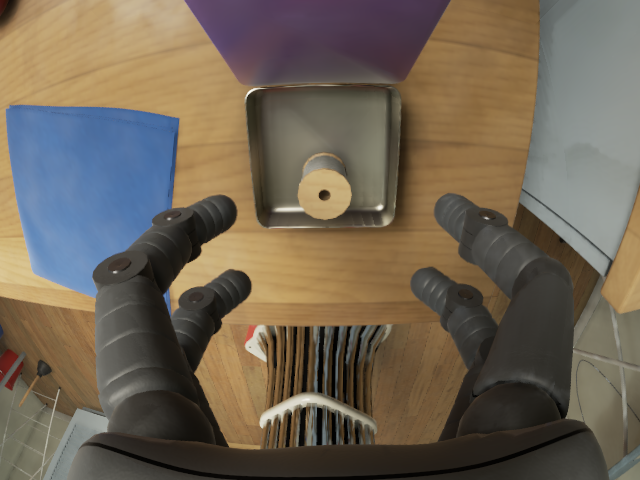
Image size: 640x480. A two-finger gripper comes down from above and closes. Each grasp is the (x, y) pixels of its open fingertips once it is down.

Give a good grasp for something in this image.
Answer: [[285, 178], [365, 178]]

